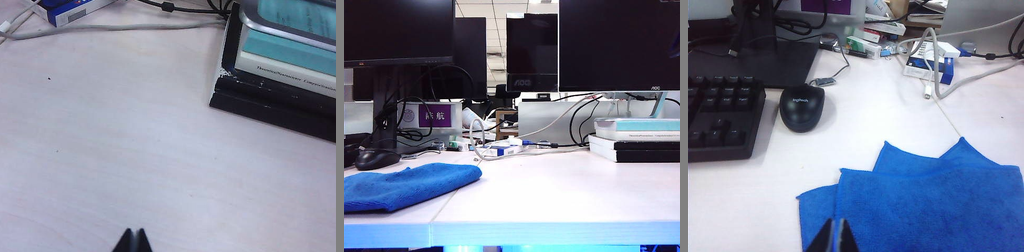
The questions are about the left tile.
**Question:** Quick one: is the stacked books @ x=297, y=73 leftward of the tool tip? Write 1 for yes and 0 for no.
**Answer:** 0

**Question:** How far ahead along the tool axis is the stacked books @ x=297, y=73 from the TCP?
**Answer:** 292 millimetres

